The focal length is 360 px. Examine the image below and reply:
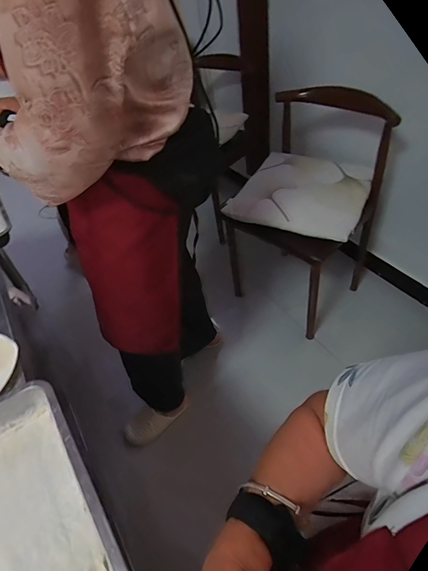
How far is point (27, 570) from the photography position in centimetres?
41.6

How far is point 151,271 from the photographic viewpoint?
725mm

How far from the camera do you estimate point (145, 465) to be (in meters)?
1.402

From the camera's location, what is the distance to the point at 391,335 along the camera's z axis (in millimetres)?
1306

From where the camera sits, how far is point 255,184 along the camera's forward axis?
1054 mm

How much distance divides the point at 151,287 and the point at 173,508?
1066mm

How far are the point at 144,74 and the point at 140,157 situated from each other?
0.112 meters

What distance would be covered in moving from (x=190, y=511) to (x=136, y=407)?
0.482m

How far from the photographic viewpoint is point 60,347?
60.93 inches

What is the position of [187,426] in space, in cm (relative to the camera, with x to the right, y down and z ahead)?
(-10.5, 55.5, 142.4)

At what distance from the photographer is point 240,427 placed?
141.9cm

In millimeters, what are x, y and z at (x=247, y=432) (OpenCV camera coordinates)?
(131, 575, 1416)

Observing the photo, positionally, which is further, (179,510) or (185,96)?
(179,510)

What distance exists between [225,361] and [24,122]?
1.071 meters

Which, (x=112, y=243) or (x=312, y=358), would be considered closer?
(x=112, y=243)

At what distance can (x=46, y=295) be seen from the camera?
1.478m

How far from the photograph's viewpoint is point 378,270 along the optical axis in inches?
55.88

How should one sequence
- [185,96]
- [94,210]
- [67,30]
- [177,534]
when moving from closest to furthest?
[67,30], [185,96], [94,210], [177,534]

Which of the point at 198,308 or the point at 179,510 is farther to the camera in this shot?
the point at 179,510

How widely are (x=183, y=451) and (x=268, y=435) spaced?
33.8 centimetres

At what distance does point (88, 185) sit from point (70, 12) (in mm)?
215

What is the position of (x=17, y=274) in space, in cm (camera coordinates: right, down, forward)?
(-75.2, -4.1, 138.5)

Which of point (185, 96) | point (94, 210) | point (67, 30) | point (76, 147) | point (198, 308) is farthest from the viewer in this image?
point (198, 308)
